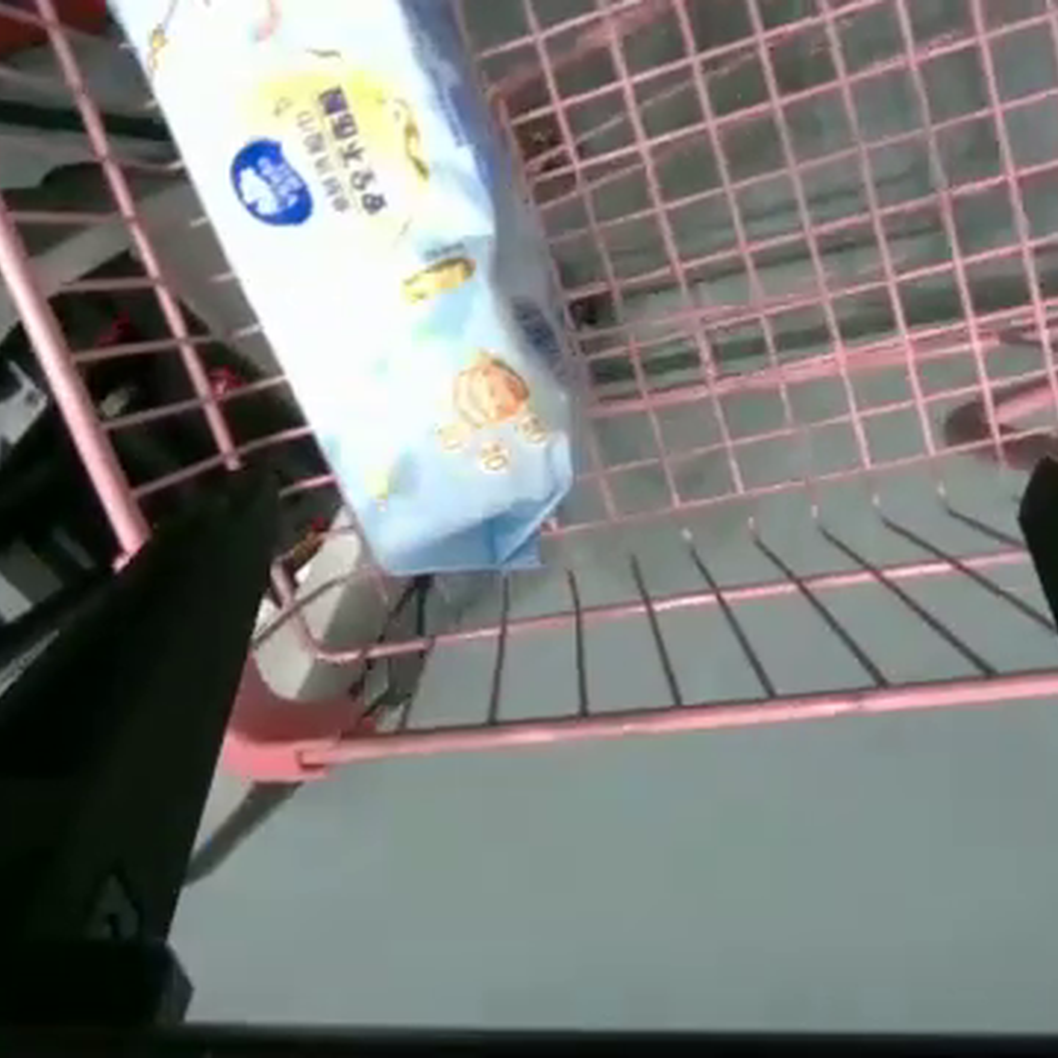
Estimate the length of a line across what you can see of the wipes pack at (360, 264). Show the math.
Real size ≈ 8.4 cm
Edges: (258, 311), (518, 194)
Apparent size = sqrt((518 - 258)^2 + (311 - 194)^2) = 285 px
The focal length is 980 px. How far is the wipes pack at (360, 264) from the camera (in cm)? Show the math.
Depth = focal length * real size / apparent size = 980 * 8.4 / 285 = 28.9 cm
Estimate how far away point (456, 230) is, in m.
0.28
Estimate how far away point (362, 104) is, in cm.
27.6
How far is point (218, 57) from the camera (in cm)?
27.3
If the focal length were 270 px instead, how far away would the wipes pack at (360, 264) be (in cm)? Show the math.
Depth = focal length * real size / apparent size = 270 * 8.4 / 285 = 8.0 cm
